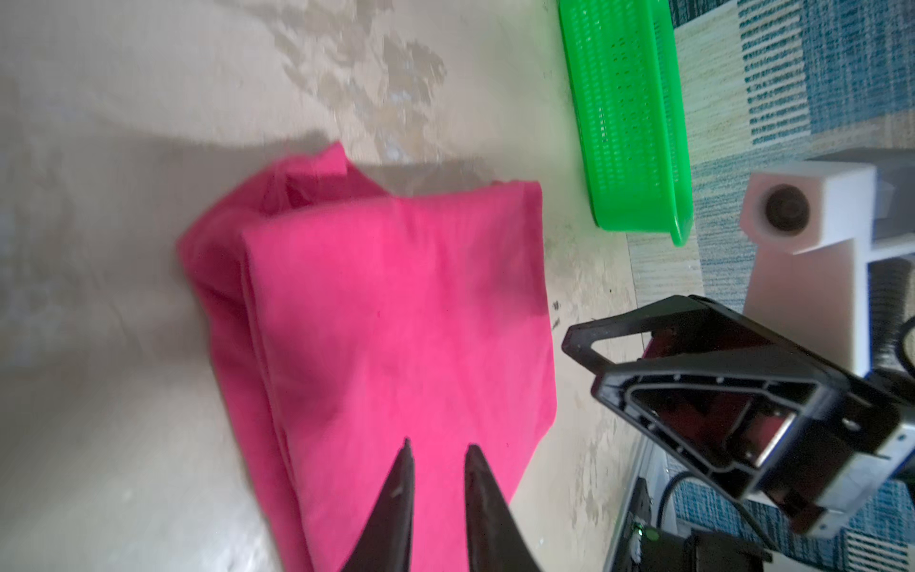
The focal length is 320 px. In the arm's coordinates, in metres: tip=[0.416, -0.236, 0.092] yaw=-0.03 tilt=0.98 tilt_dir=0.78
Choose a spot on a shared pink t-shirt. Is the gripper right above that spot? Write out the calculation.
Shared pink t-shirt: pixel (396, 322)
Going straight down, the gripper lands at: (351, 430)
Error right in the picture ≈ 0.019 m
Error up in the picture ≈ 0.041 m
Picture right, in the arm's axes = (cos(yaw), sin(yaw)) = (cos(-0.03), sin(-0.03)) = (1.000, -0.030)
Picture up, in the arm's axes = (-sin(yaw), cos(yaw)) = (0.030, 1.000)
Move = error right × picture right + error up × picture up = 0.019 × (1.000, -0.030) + 0.041 × (0.030, 1.000) = (0.020, 0.040) m
Target = tip + move = (0.416, -0.236) + (0.020, 0.040) = (0.436, -0.196) m
Distance to move = √(0.020² + 0.040²) = 0.045 m
Lined up (within 0.02 m)? 0.045 ≥ 0.02, so no
